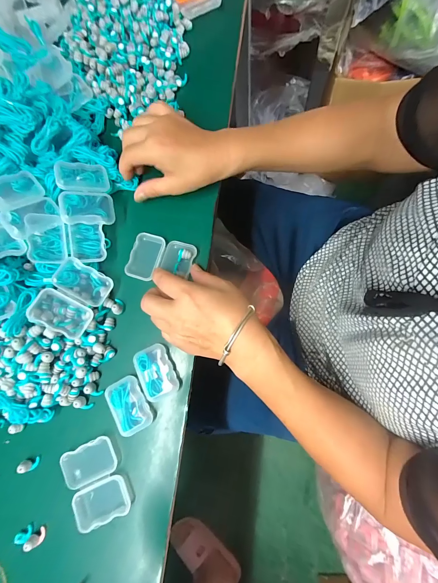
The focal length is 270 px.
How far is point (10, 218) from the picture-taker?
0.954 feet

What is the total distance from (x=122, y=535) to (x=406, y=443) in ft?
0.95

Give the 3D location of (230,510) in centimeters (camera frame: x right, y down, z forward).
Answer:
(3.9, 73.5, 90.5)

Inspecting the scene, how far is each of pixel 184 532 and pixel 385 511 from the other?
0.86 meters

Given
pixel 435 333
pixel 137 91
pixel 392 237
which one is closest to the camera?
pixel 435 333

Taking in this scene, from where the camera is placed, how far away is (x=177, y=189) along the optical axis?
0.31 meters

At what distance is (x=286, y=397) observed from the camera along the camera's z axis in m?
0.25

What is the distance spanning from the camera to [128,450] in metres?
0.28

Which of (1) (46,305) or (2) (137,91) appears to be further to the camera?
(2) (137,91)

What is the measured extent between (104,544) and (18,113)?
1.554 feet

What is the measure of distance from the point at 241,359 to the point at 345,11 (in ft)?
2.42

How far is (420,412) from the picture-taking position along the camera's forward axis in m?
0.21

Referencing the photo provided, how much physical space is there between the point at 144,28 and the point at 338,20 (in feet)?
1.47

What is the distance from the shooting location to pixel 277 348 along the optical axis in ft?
0.82

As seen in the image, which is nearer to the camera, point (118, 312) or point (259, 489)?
point (118, 312)

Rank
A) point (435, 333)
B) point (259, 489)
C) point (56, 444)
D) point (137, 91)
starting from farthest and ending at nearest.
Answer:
point (259, 489) → point (137, 91) → point (56, 444) → point (435, 333)

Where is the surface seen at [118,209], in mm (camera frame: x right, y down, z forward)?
(-128, -105, 345)

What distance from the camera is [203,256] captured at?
1.050ft

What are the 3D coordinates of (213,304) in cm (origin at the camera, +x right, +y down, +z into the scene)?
(-0.5, 1.2, 24.9)

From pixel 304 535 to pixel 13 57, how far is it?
132.6cm

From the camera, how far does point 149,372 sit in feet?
0.94

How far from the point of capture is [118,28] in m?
0.38
